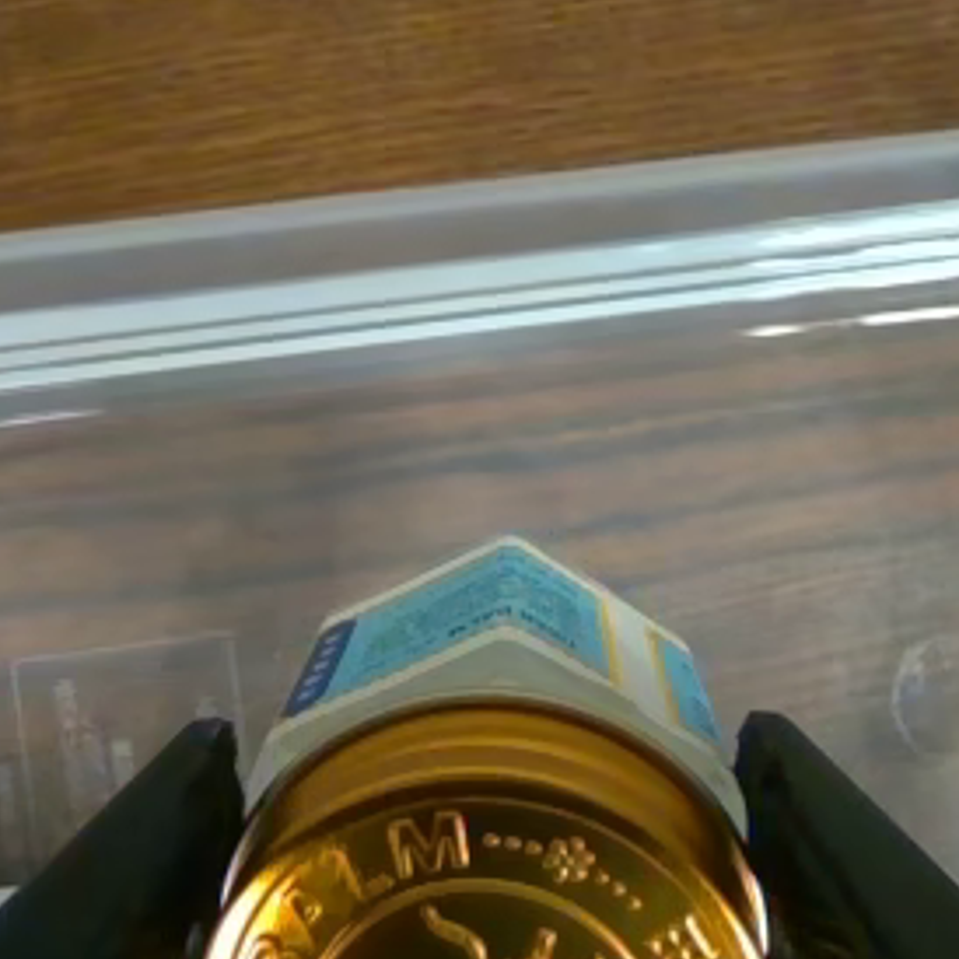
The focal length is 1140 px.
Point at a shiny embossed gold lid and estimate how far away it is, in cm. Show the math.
Pixel: (491, 862)
Endpoints: (243, 852), (740, 852)
Apparent span = 740 - 243 = 497 px
Physical span ≈ 3.3 cm
Distance = focal length · physical span / apparent span = 1140 · 3.3 / 497 = 7.6 cm
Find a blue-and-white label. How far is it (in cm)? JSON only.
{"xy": [502, 589], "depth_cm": 10.6}
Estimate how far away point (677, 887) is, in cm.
7.1
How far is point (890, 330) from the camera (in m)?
0.17
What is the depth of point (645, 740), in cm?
8.2
